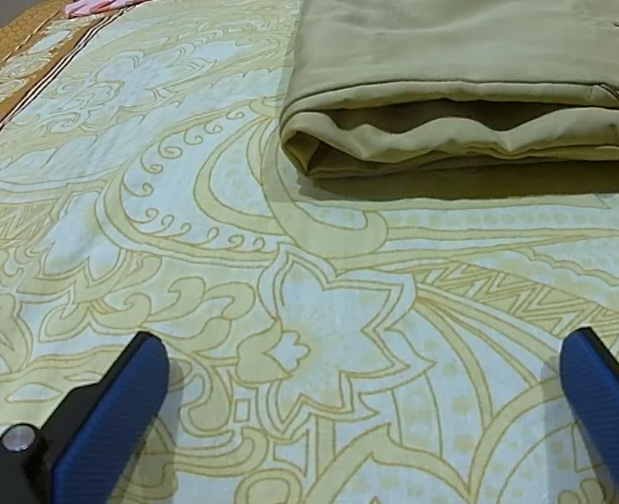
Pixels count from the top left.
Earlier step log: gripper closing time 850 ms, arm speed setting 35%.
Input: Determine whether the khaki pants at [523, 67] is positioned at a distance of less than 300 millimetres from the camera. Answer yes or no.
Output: yes
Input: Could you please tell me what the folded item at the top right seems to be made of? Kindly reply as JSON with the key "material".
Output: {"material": "fabric"}
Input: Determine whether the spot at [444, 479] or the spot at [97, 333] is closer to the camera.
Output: the spot at [444, 479]
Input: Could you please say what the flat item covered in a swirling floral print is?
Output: A patterned bed sheet
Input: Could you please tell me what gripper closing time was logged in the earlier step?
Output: The logged gripper closing time was 850 ms.
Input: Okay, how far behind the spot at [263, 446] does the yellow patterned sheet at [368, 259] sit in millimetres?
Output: 37 millimetres
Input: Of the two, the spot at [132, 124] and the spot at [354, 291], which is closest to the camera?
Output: the spot at [354, 291]
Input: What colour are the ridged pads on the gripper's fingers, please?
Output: The ridged pads are blue.
